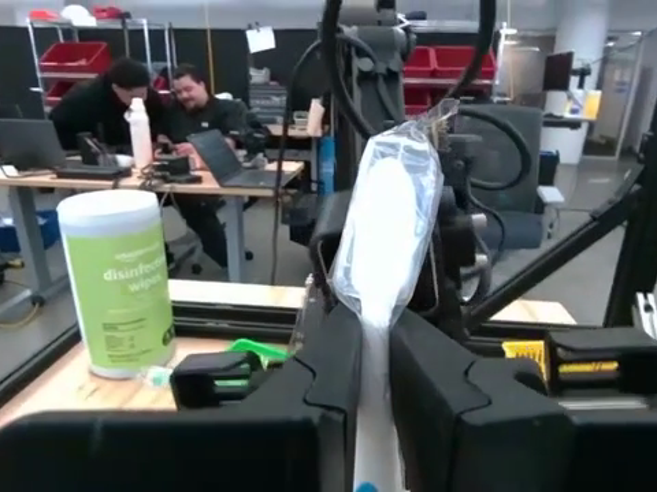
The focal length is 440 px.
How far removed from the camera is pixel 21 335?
2.221m

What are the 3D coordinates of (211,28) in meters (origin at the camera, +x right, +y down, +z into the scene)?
(-1.199, -2.238, 4.543)

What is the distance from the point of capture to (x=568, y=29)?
161.37 inches

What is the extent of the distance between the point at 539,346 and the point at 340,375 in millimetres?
525

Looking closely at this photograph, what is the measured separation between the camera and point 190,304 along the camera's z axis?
0.682m

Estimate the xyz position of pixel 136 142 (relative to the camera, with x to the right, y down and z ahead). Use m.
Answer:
(-0.958, -0.515, 2.210)

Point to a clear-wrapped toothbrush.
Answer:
(386, 217)

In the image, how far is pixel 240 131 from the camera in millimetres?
2338

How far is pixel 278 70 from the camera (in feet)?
15.344

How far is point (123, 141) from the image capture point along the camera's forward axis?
239.1cm

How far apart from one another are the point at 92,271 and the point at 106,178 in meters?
1.701

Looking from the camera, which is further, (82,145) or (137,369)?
(82,145)

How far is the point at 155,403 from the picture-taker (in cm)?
49.5

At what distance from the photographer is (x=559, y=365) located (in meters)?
0.160

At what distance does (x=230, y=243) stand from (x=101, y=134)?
34.21 inches

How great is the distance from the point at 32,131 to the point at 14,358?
1.060 m

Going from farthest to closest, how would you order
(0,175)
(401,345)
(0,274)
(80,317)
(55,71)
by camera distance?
1. (55,71)
2. (0,274)
3. (0,175)
4. (80,317)
5. (401,345)

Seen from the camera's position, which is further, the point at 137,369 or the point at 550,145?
the point at 550,145
